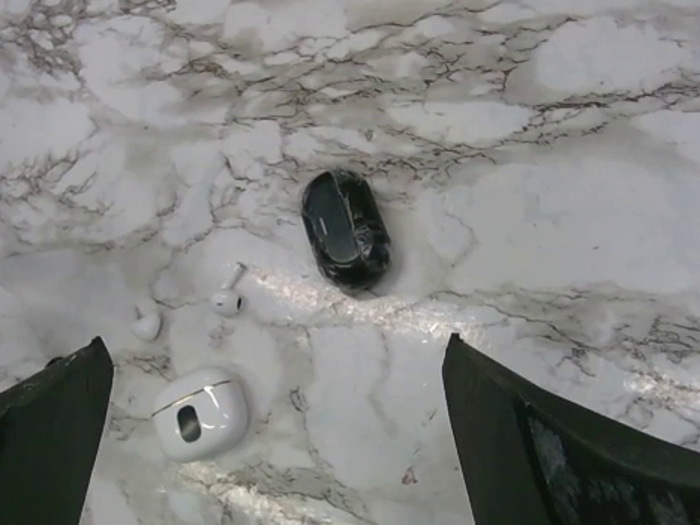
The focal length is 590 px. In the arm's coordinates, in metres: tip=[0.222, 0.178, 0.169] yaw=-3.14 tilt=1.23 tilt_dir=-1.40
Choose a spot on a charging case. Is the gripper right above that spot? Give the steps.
Charging case: at (200, 414)
Spot straight below the gripper: (420, 412)
Offset right in the image ≈ -0.108 m
Offset up in the image ≈ 0.001 m
Image right, in the arm's axes = (cos(yaw), sin(yaw)) = (cos(-3.14), sin(-3.14)) = (-1.000, -0.002)
Image up, in the arm's axes = (-sin(yaw), cos(yaw)) = (0.002, -1.000)
Move = offset right · image right + offset up · image up = -0.108 · (-1.000, -0.002) + 0.001 · (0.002, -1.000) = (0.108, -0.001) m
Target = tip + move = (0.222, 0.178) + (0.108, -0.001) = (0.330, 0.177) m
Length of the move = √(0.108² + (-0.001)²) = 0.108 m
Lined up (within 0.02 m)? 0.108 ≥ 0.02, so no
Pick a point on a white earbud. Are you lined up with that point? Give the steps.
White earbud: at (227, 302)
Spot straight below the gripper: (420, 412)
Offset right in the image ≈ -0.101 m
Offset up in the image ≈ 0.064 m
Image right, in the arm's axes = (cos(yaw), sin(yaw)) = (cos(-3.14), sin(-3.14)) = (-1.000, -0.002)
Image up, in the arm's axes = (-sin(yaw), cos(yaw)) = (0.002, -1.000)
Move = offset right · image right + offset up · image up = -0.101 · (-1.000, -0.002) + 0.064 · (0.002, -1.000) = (0.101, -0.064) m
Target = tip + move = (0.222, 0.178) + (0.101, -0.064) = (0.323, 0.114) m
Length of the move = √(0.101² + (-0.064)²) = 0.120 m
Lined up (within 0.02 m)? 0.120 ≥ 0.02, so no
